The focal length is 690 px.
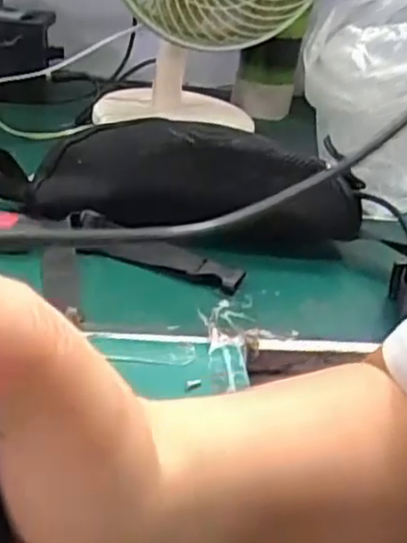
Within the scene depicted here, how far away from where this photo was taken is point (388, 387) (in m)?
0.314

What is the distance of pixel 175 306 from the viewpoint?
0.503 m

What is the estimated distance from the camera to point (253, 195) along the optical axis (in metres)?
0.594

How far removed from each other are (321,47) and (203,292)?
0.357m

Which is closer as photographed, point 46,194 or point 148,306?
point 148,306

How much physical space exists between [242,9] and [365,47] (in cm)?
12.9

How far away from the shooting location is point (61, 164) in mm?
576

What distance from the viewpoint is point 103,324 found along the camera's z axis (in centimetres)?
46.4

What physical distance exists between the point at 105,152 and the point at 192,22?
234 mm

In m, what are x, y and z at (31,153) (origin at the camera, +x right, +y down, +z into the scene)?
(-0.193, -0.132, 0.758)

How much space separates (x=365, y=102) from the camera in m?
0.716

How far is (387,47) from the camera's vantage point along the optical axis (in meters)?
0.657

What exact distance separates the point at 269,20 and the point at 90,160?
9.87 inches

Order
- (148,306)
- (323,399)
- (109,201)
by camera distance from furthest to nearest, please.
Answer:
(109,201) → (148,306) → (323,399)

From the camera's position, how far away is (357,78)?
0.707 metres

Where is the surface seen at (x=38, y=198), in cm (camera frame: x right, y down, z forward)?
(-14.0, -6.2, 57.9)

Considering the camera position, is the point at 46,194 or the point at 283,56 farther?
the point at 283,56

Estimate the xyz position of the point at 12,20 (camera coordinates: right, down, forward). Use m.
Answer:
(-0.228, -0.299, 0.795)

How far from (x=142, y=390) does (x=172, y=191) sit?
0.208 meters

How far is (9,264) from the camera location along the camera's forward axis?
0.527 meters

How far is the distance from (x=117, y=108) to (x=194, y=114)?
0.347 feet

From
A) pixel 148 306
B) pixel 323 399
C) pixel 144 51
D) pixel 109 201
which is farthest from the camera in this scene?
pixel 144 51
